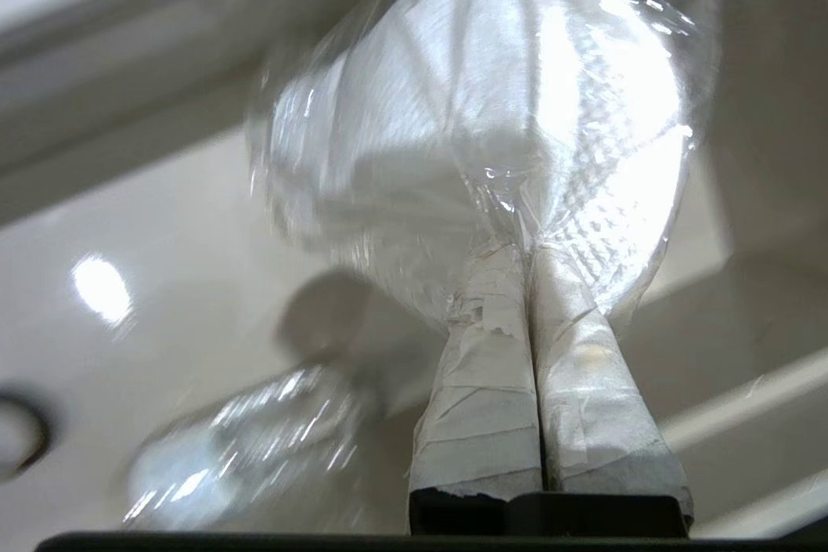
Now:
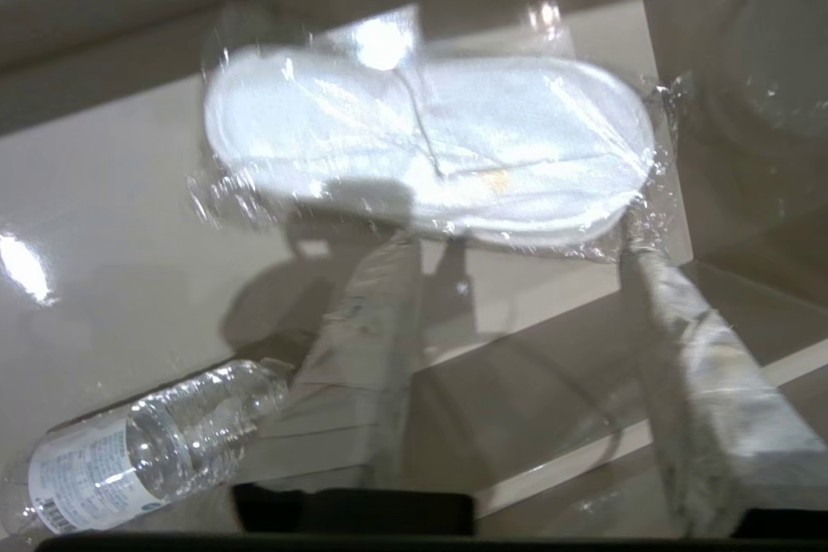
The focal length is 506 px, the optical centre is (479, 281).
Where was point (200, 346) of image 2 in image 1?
[261, 360]
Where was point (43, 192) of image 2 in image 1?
[126, 223]
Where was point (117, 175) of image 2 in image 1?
[186, 205]
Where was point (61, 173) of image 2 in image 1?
[140, 206]
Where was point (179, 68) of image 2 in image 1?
[236, 105]
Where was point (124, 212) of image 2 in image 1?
[193, 237]
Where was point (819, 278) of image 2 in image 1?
out of view
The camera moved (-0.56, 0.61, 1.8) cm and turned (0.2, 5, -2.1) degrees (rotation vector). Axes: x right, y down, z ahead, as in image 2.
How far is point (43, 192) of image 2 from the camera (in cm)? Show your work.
Same point in image 1: (126, 223)
Lens distortion: small
Corrected for the turn = (126, 223) rotated by (-0.2, -5, 2.1) degrees = (59, 206)
Disparity in x = 59 - 43 = 16 px
Pixels from centre = 59 - 479 = -420 px
Depth = (focal length * move right - pixels from centre * move ahead) / disparity = (506 * (-0.56) - (-420) * 1.8) / 16 = (-283.36 - (-756)) / 16 = 472.64 / 16 = 29.5 cm
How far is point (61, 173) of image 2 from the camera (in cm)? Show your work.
Same point in image 1: (140, 206)
Lens distortion: small
Corrected for the turn = (140, 206) rotated by (-0.2, -5, 2.1) degrees = (75, 189)
Disparity in y = 189 - 173 = 16 px
Pixels from centre = 189 - 281 = -92 px
Depth = (focal length * move down - pixels from centre * move ahead) / disparity = (506 * 0.61 - (-92) * 1.8) / 16 = (308.66 - (-165.6)) / 16 = 474.26 / 16 = 29.6 cm
